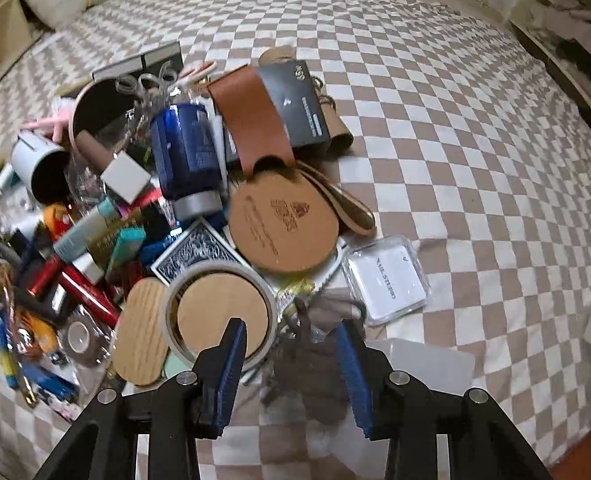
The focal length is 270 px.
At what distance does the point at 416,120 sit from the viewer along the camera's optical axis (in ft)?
1.129

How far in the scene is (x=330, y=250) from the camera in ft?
0.766

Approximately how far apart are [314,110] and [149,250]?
193mm

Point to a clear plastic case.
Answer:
(387, 279)

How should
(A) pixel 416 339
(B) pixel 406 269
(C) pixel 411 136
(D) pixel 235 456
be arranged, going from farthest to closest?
(C) pixel 411 136, (B) pixel 406 269, (A) pixel 416 339, (D) pixel 235 456

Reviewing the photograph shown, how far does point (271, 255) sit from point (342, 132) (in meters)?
0.154

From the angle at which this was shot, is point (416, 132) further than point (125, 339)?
Yes

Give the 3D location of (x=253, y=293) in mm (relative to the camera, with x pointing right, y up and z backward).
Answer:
(-30, -38, -193)

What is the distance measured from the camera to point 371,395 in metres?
0.069

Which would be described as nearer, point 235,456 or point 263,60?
point 235,456

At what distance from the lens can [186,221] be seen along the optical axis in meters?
0.202

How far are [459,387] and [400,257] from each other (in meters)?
0.136

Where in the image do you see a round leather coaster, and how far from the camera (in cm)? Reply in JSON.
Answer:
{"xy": [285, 226], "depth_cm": 22.7}

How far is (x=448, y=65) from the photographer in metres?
0.434

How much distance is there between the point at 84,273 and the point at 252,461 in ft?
0.711

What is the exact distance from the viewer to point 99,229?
0.199 m

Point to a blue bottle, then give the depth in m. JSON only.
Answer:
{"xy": [185, 150], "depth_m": 0.181}

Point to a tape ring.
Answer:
(219,306)

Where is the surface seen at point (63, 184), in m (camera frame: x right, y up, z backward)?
(-0.266, 0.070, -0.228)

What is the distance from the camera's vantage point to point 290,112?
233 millimetres

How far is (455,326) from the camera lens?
22.9 centimetres
